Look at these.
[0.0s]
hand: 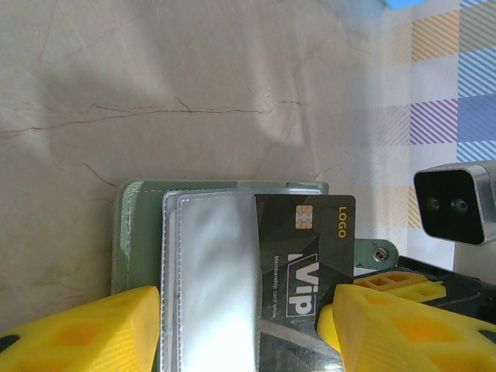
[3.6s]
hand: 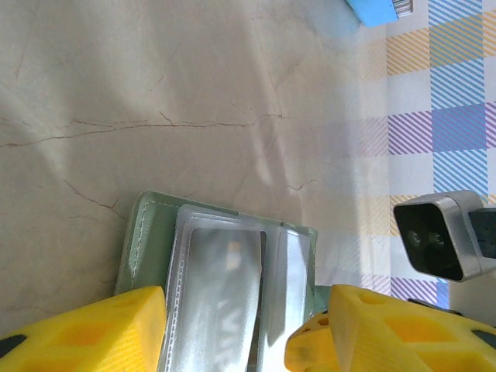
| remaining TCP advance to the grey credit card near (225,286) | 2.5 cm |
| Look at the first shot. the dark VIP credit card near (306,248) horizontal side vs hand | right |
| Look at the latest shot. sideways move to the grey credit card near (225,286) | 0.8 cm left |
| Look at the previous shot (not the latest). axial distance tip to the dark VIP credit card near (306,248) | 4.7 cm |
